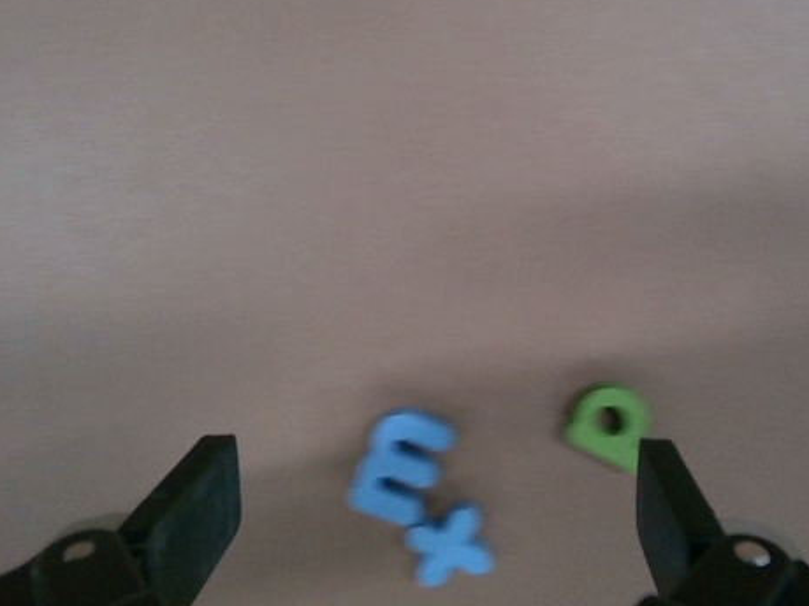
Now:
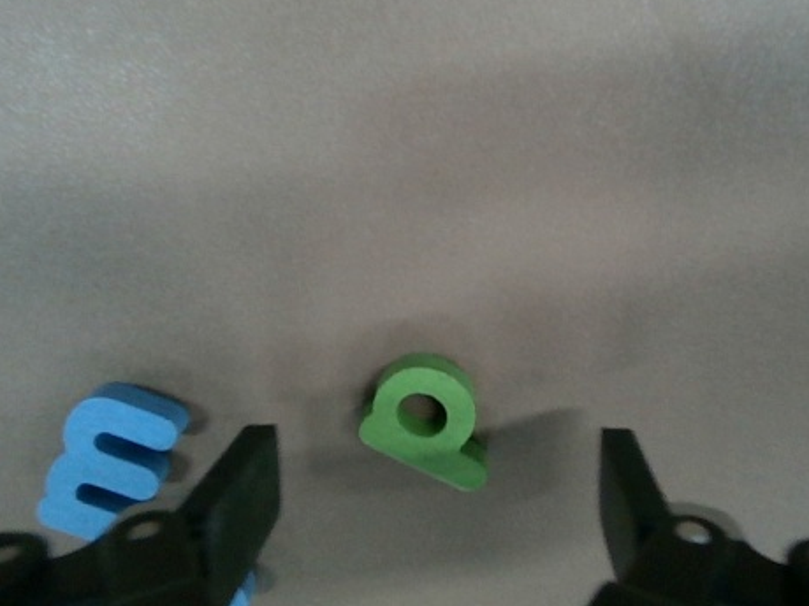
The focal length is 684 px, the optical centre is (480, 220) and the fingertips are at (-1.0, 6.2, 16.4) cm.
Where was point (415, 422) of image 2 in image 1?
[604, 426]
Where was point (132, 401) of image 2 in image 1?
[419, 417]
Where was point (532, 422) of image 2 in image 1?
[694, 428]
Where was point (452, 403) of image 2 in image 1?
[631, 412]
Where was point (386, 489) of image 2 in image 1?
[585, 474]
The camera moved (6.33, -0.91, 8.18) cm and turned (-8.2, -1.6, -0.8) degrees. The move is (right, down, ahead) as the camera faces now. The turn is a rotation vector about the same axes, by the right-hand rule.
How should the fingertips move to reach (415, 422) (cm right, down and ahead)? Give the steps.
Same point in image 1: (604, 426)
Lens distortion: small
With the camera's turn undone = (604, 426) rotated by (8.2, 1.6, 0.8) degrees = (617, 326)
Parallax in x = 617 - 415 = 202 px
Pixels from centre = 617 - 480 = 137 px
Depth = (focal length * move right - pixels from centre * move ahead) / parallax = (684 * 6.33 - 137 * 8.18) / 202 = (4329.72 - 1120.66) / 202 = 3209.06 / 202 = 15.9 cm
Right of the camera = (x - centre x) * depth / focal length = (415 - 480) * 15.9 / 684 = -1.5 cm
Down from the camera = (y - centre y) * depth / focal length = (422 - 220) * 15.9 / 684 = 4.7 cm
From the fingertips = (right, down, depth) - fingertips = (-1.5, 4.7, 15.9) - (-1.0, 6.2, 16.4) = (-0.5, -1.5, -0.5) cm
Is that point where the fingertips would close? maybe
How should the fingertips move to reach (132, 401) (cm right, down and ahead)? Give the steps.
Same point in image 1: (419, 417)
Lens distortion: small
With the camera's turn undone = (419, 417) rotated by (8.2, 1.6, 0.8) degrees = (438, 314)
Parallax in x = 438 - 132 = 306 px
Pixels from centre = 438 - 480 = -42 px
Depth = (focal length * move right - pixels from centre * move ahead) / parallax = (684 * 6.33 - (-42) * 8.18) / 306 = (4329.72 - (-343.56)) / 306 = 4673.28 / 306 = 15.3 cm
Right of the camera = (x - centre x) * depth / focal length = (132 - 480) * 15.3 / 684 = -7.8 cm
Down from the camera = (y - centre y) * depth / focal length = (401 - 220) * 15.3 / 684 = 4.0 cm
From the fingertips = (right, down, depth) - fingertips = (-7.8, 4.0, 15.3) - (-1.0, 6.2, 16.4) = (-6.8, -2.2, -1.1) cm
Is that point where the fingertips would close? no
